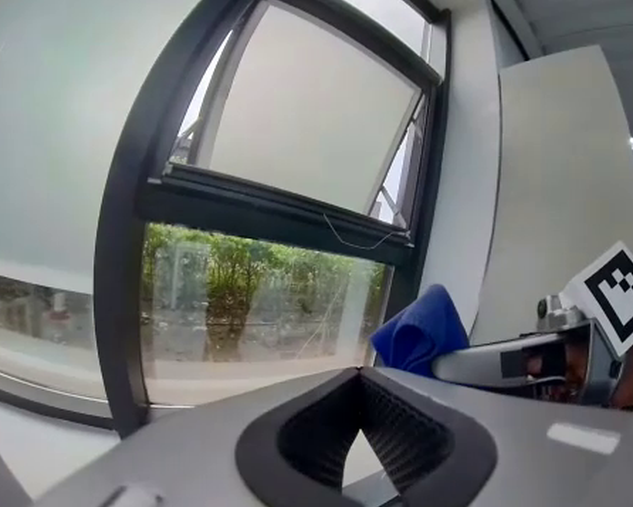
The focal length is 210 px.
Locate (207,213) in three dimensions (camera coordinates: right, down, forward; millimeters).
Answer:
(-263, -96, 509)

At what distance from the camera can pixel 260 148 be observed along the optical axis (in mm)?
745

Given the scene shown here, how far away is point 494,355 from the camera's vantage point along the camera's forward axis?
0.111 m

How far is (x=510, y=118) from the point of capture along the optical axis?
48.9 cm

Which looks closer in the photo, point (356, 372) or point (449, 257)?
point (356, 372)

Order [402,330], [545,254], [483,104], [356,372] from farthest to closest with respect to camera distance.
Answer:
1. [483,104]
2. [545,254]
3. [402,330]
4. [356,372]

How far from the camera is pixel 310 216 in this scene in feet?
1.944

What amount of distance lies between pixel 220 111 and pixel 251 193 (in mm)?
412

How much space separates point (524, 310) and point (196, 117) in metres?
1.180

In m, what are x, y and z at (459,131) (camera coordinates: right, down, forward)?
(0.554, -0.516, 0.690)

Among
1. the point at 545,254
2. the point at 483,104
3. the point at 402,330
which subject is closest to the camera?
the point at 402,330

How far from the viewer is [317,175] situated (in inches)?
33.03

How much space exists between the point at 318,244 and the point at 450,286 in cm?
47.0

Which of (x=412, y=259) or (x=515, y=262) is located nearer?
(x=515, y=262)

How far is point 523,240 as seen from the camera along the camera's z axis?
1.430 ft

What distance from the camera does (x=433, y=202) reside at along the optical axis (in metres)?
0.756

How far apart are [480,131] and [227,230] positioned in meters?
0.911

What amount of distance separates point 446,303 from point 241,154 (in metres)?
0.791

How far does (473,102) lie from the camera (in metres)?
0.632

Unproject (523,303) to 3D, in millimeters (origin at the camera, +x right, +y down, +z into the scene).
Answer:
(556, 132, 409)

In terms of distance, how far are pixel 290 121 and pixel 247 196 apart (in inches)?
16.40

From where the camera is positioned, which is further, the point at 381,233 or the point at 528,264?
the point at 381,233

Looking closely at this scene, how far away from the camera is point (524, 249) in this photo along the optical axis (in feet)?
1.408
